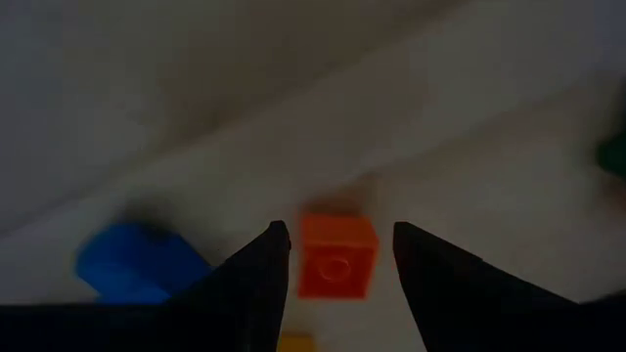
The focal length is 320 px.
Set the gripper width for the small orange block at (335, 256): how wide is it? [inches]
1.2 in

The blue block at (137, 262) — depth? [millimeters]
121 mm

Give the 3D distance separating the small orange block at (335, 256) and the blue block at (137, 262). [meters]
0.077 m

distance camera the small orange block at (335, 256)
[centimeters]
12.6 cm

